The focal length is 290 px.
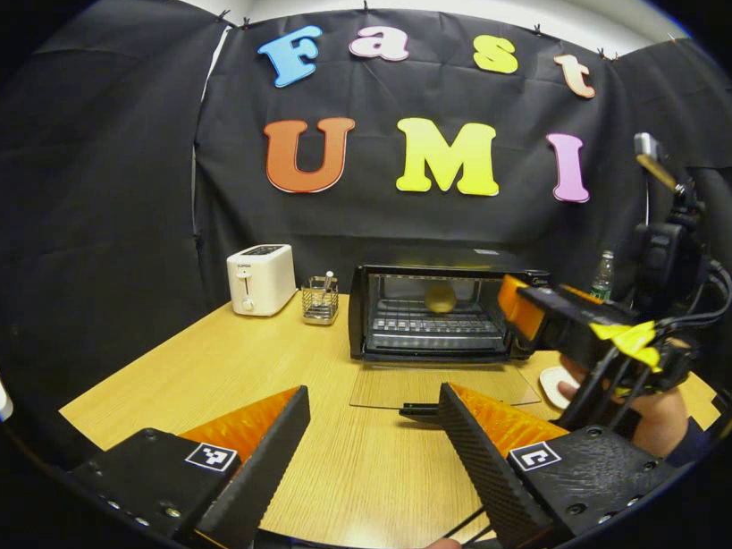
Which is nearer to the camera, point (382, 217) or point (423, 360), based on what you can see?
point (423, 360)

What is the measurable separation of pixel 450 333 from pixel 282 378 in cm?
30.9

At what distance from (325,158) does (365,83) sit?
36.8 cm

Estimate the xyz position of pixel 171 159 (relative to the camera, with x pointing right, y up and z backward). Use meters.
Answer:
(-0.678, 0.441, -0.738)

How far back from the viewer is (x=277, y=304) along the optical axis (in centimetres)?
69.0

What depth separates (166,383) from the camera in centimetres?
36.3

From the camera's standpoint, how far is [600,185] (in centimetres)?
76.7

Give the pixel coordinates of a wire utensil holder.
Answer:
(321,299)

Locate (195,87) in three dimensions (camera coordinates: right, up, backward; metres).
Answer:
(-0.659, 0.792, -0.700)

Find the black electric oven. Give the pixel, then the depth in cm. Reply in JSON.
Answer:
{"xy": [426, 325], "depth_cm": 53.2}

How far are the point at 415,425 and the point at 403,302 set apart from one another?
1.215ft

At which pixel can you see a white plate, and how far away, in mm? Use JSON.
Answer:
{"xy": [553, 383], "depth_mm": 367}

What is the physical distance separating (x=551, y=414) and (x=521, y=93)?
1.150 m

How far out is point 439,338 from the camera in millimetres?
485

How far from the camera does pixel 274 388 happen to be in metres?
0.401

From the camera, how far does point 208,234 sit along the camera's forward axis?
0.964 metres

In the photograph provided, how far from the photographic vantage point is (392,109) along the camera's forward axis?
835 millimetres

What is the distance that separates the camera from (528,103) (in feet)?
2.479

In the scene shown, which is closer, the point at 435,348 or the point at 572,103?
the point at 435,348

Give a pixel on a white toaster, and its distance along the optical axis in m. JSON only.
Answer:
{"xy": [259, 278], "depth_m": 0.646}

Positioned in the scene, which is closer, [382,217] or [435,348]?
[435,348]
